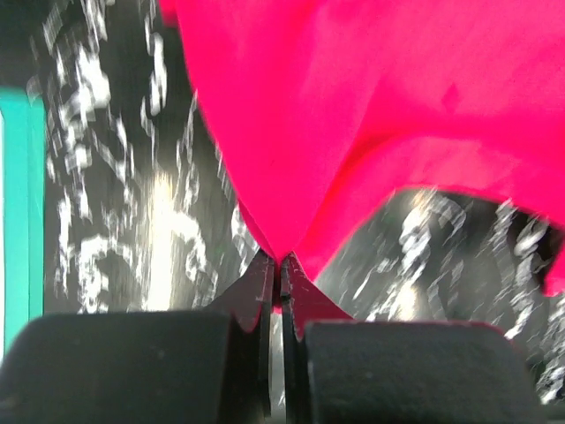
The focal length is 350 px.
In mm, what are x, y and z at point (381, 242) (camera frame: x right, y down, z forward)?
(94, 26, 329)

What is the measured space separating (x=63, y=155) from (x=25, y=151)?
2.9 cm

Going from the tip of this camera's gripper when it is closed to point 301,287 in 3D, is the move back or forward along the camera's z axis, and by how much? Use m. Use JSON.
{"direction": "back", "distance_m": 0.051}

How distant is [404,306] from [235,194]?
0.656ft

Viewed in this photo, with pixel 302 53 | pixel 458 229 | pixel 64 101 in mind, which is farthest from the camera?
pixel 458 229

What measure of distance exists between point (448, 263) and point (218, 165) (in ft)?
0.798

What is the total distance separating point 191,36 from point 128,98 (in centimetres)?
7.2

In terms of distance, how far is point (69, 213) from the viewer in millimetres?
289

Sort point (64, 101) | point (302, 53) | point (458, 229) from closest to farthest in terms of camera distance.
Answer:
point (302, 53)
point (64, 101)
point (458, 229)

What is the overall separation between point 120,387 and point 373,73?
275mm

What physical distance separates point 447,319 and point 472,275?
0.052 m

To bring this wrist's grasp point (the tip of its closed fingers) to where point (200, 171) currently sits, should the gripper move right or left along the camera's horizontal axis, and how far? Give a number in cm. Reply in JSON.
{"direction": "left", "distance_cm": 7.0}

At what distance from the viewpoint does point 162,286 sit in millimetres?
308

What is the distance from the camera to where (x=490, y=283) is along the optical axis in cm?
35.1

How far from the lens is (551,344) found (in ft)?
0.105

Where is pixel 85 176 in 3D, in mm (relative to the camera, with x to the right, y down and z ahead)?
(-167, -33, 287)

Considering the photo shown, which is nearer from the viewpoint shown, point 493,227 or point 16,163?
point 16,163

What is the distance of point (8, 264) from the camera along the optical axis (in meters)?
0.287

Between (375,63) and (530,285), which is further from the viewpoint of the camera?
(530,285)

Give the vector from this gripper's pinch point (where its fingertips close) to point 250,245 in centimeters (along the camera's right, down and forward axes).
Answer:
(-2.9, 0.8, 16.5)

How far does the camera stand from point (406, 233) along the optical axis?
0.331 meters

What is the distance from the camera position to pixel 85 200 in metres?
0.290

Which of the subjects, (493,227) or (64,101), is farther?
(493,227)

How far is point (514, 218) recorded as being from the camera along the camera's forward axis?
0.344 metres

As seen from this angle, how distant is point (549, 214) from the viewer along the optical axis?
12.92 inches

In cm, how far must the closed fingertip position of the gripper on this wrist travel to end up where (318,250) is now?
14.9

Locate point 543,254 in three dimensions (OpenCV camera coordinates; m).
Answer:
(0.270, 0.041, 0.354)
